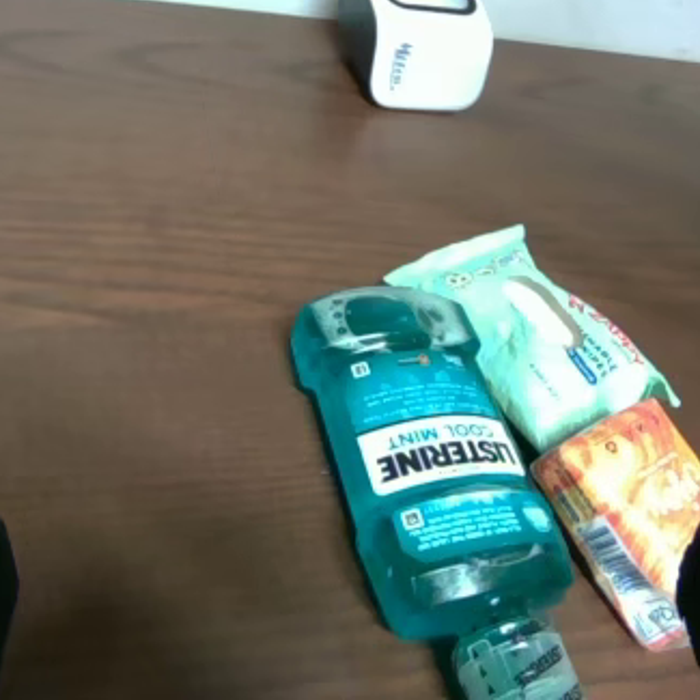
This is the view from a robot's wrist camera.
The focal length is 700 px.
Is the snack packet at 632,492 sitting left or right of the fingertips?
right
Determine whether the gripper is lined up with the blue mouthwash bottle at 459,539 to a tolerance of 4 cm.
no
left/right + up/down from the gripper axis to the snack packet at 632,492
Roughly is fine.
10 cm to the right / 9 cm down
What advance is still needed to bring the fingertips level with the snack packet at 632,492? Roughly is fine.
about 12 cm
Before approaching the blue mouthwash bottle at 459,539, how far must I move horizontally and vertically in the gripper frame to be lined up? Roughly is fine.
4 cm to the right / 8 cm down
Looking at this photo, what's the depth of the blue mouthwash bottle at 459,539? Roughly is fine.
about 21 cm
